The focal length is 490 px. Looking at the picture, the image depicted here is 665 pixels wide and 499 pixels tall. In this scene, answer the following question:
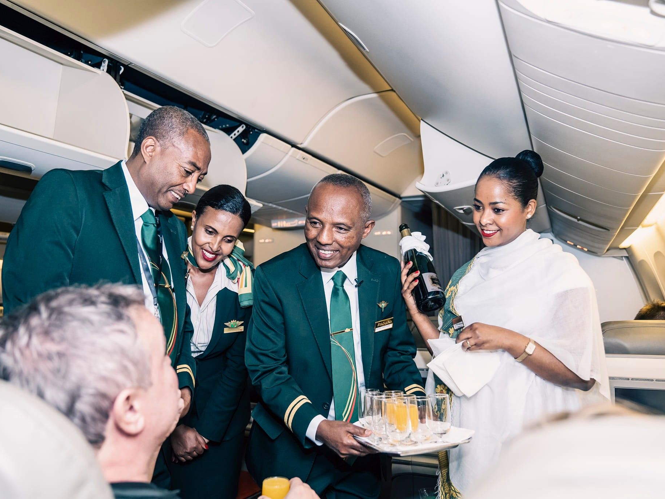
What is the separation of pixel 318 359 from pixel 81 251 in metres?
0.96

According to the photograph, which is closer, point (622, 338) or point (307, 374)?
point (307, 374)

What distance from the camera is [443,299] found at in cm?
225

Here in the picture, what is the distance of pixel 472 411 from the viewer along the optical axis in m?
1.90

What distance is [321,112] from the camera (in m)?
3.96

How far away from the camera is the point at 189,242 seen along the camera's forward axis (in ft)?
9.20

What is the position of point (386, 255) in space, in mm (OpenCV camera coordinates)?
(256, 29, 2337)

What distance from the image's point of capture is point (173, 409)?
1.01 metres

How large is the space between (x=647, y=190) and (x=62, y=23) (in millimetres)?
3395

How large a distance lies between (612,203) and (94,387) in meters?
3.48

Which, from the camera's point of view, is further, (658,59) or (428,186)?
(428,186)

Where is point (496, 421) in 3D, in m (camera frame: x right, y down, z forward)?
(0.62, 0.65, 1.85)

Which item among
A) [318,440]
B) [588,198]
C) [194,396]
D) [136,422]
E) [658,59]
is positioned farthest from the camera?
[588,198]

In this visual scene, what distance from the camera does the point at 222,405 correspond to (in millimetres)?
2495

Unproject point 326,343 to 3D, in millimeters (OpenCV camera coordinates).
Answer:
(-25, 379, 1996)

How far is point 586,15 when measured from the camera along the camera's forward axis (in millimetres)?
1411

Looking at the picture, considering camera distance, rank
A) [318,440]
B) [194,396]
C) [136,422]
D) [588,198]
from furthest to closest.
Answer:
[588,198], [194,396], [318,440], [136,422]

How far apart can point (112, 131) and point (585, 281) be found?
2.40 meters

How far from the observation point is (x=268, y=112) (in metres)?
3.56

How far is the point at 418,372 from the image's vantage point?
7.03ft

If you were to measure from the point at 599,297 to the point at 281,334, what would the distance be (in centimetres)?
643

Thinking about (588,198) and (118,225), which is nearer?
(118,225)

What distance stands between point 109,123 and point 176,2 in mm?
719
